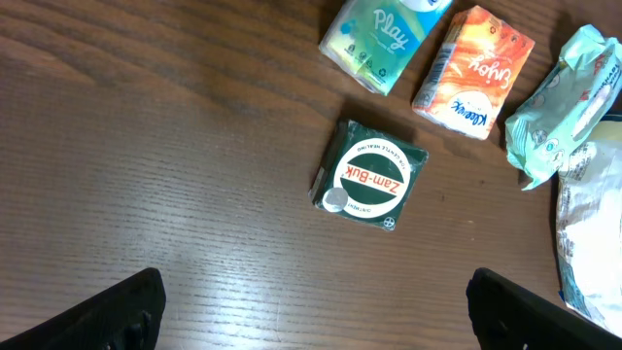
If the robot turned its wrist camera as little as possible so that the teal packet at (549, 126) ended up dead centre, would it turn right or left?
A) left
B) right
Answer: B) right
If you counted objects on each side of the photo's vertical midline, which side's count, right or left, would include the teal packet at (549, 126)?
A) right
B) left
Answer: A) right
